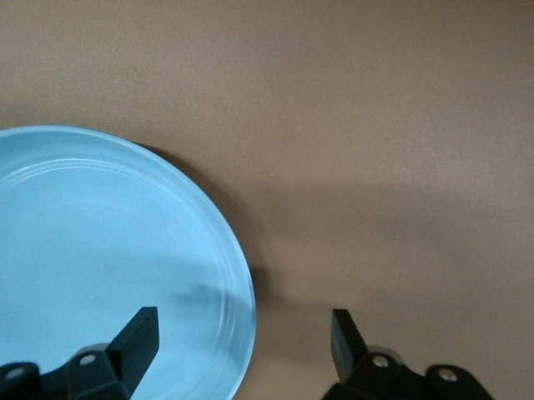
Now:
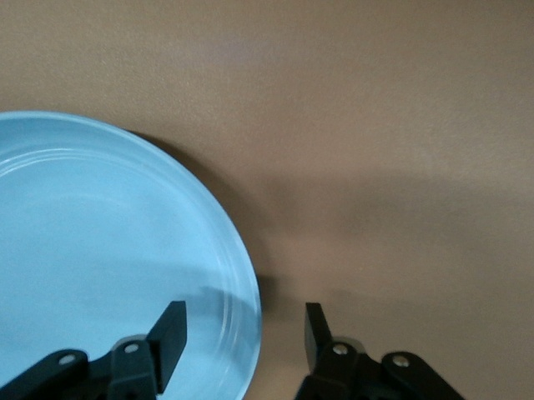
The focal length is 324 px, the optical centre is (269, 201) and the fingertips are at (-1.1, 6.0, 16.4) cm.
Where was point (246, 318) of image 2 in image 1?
[242, 314]
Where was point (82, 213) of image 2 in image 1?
[91, 218]
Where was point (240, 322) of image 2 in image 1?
[236, 318]
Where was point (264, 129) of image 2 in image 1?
[261, 144]
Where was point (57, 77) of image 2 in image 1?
[73, 94]
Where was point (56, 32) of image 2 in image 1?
[73, 53]
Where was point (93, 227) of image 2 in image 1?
[101, 230]
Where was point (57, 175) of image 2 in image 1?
[69, 183]
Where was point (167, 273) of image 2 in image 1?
[168, 274]
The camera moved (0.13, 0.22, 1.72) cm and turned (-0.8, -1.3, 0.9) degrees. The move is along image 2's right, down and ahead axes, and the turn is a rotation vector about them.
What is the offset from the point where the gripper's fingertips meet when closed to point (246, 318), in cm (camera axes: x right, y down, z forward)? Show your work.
Same point in image 1: (242, 314)
Lens distortion: small
Without the rotation = (242, 314) rotated by (0.8, 1.3, -0.9) degrees = (251, 309)
Disparity in y = 309 − 318 = -9 px, too small to triangulate
Depth ≈ 17.1 cm
Right of the camera = (x − centre x) × depth / focal length = (246 − 269) × 17.1 / 324 = -1.2 cm
Down from the camera = (y − centre y) × depth / focal length = (318 − 201) × 17.1 / 324 = 6.2 cm
From the fingertips = (right, down, depth) − fingertips = (-1.2, 6.2, 17.1) − (-1.1, 6.0, 16.4) = (-0.1, 0.2, 0.7) cm
Between the fingers? maybe
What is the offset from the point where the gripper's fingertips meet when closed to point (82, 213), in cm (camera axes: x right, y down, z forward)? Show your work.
Same point in image 1: (91, 218)
Lens distortion: small
Without the rotation = (91, 218) rotated by (0.8, 1.3, -0.9) degrees = (101, 216)
Disparity in x = 101 − 82 = 19 px
Pixels from centre = 101 − 269 = -168 px
Depth = (focal length × move right − pixels from centre × move ahead) / disparity = (324 × 0.13 − (-168) × 1.72) / 19 = (42.12 − (-288.96)) / 19 = 331.08 / 19 = 17.4 cm
Right of the camera = (x − centre x) × depth / focal length = (82 − 269) × 17.4 / 324 = -10.0 cm
Down from the camera = (y − centre y) × depth / focal length = (213 − 201) × 17.4 / 324 = 0.6 cm
From the fingertips = (right, down, depth) − fingertips = (-10.0, 0.6, 17.4) − (-1.1, 6.0, 16.4) = (-8.9, -5.4, 1.0) cm
Between the fingers? no
